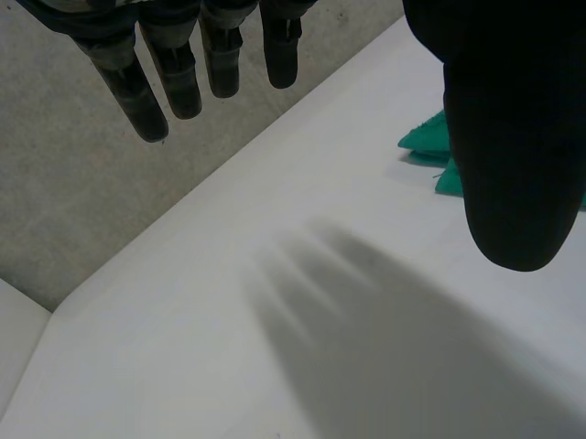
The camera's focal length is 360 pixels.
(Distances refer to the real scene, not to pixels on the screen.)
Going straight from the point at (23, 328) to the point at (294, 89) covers 615 millimeters.
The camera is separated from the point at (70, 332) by 479 millimeters.
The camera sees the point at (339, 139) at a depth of 435 millimeters.
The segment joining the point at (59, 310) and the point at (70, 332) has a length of 162 millimeters.
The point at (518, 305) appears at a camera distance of 156 millimeters.
